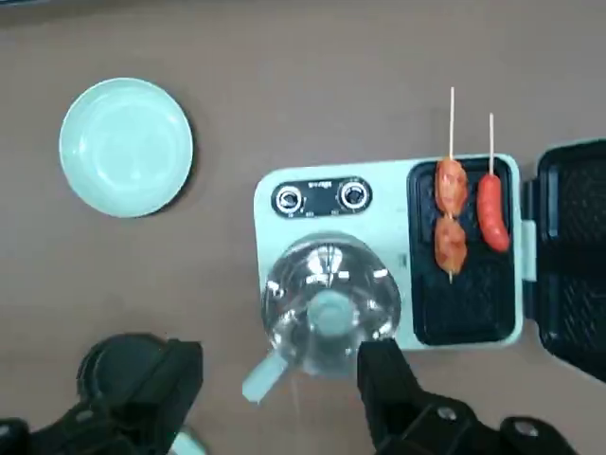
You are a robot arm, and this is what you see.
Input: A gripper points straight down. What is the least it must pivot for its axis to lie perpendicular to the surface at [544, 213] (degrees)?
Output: 74
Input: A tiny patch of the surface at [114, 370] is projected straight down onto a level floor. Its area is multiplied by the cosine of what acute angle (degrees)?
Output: 1
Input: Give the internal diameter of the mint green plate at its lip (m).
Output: 0.188
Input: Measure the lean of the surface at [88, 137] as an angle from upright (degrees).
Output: 80
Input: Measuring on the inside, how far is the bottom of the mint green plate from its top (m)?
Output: 0.015
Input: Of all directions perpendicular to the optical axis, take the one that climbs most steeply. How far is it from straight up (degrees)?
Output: 85
